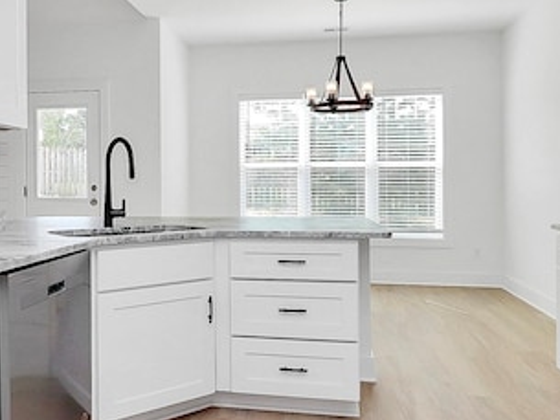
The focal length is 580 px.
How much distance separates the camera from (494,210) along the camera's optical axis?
256 inches

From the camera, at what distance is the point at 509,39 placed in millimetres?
6188

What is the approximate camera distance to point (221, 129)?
672cm

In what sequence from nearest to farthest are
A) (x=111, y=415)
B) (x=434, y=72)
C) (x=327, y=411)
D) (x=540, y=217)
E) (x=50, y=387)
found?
(x=50, y=387), (x=111, y=415), (x=327, y=411), (x=540, y=217), (x=434, y=72)

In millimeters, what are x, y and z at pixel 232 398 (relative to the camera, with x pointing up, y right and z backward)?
(-939, -248, -2895)

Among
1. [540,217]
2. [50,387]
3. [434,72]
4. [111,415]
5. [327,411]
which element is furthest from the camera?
[434,72]

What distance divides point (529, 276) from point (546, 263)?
470mm

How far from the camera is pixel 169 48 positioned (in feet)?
19.3

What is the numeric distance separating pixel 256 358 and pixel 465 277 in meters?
4.23

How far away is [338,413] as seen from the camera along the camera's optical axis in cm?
286

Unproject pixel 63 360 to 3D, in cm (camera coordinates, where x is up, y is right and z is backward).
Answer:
(-55, -79, -206)

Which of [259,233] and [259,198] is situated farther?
[259,198]

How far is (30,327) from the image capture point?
1816mm

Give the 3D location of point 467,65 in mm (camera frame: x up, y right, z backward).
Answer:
(1569, 1989, -6475)

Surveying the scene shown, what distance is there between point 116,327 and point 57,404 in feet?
1.53

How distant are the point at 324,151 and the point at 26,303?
518 cm

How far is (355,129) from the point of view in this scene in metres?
6.66

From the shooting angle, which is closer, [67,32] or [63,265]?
[63,265]

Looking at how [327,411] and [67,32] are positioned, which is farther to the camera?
[67,32]

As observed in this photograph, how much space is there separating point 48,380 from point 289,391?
123 cm

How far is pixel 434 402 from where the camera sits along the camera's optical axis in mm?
3093

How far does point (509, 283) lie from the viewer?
621cm

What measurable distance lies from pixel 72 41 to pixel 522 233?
15.7ft
